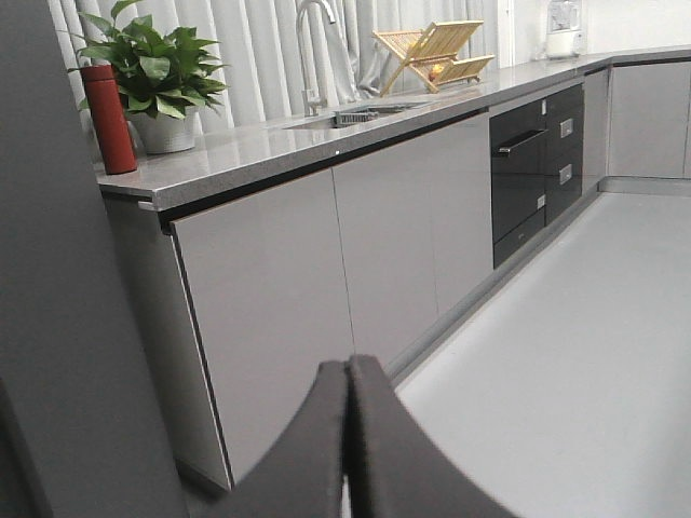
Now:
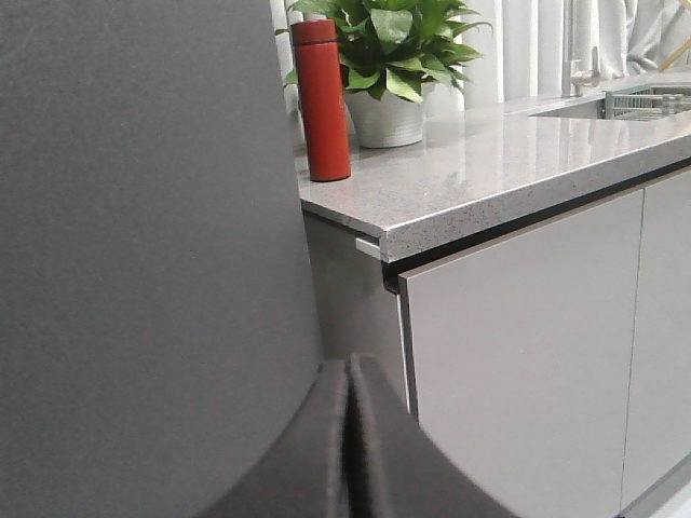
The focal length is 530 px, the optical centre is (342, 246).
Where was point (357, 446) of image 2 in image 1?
on the gripper
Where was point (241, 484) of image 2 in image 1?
on the gripper
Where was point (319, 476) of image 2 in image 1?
on the gripper
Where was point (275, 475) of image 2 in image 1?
on the gripper
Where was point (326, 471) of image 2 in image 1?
on the gripper
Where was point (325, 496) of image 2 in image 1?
on the gripper
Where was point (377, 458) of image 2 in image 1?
on the gripper
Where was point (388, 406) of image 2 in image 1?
on the gripper
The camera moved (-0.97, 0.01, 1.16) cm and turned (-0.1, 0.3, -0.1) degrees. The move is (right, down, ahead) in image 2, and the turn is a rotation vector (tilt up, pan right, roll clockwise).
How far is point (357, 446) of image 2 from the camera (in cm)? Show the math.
In image 1: it moves with the camera, so can't triangulate
Depth ≈ 8.8 cm
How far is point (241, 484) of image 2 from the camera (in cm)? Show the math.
In image 1: it moves with the camera, so can't triangulate
Depth ≈ 6.8 cm
